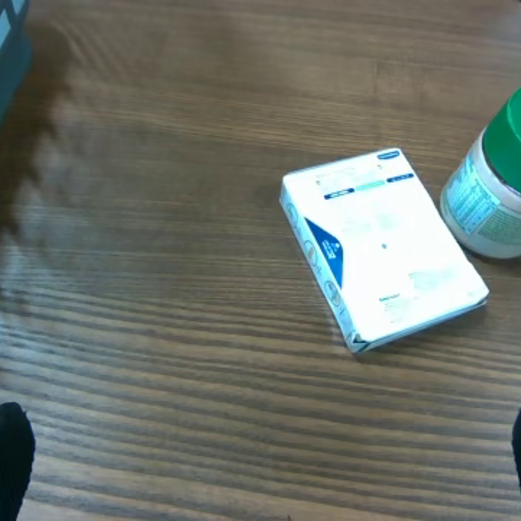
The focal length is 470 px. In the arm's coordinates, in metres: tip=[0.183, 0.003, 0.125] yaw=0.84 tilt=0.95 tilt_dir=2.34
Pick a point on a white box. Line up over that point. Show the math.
White box: pixel (398, 280)
Where the gripper would land: (241, 476)
Error right in the picture ≈ 0.080 m
Error up in the picture ≈ 0.096 m
Picture right, in the arm's axes = (cos(yaw), sin(yaw)) = (cos(0.84), sin(0.84)) = (0.667, 0.745)
Picture up, in the arm's axes = (-sin(yaw), cos(yaw)) = (-0.745, 0.667)
Move = error right * picture right + error up * picture up = 0.080 * (0.667, 0.745) + 0.096 * (-0.745, 0.667) = (-0.018, 0.124) m
Target = tip + move = (0.183, 0.003) + (-0.018, 0.124) = (0.165, 0.127) m
Length of the move = sqrt((-0.018)^2 + 0.124^2) = 0.125 m
Already lined up (within 0.02 m)? 0.125 >= 0.02, so no
